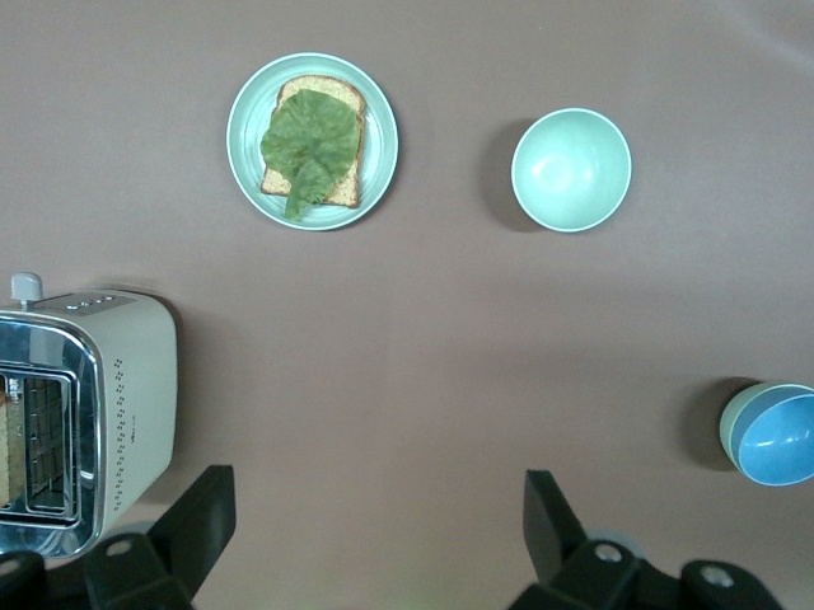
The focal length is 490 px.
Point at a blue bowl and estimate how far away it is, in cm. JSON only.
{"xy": [758, 418], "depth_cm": 57.6}
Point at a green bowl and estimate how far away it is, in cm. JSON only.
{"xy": [572, 165], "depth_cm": 59.1}
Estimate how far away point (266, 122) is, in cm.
57.9
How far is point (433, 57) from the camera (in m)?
0.58
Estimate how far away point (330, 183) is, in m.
0.57
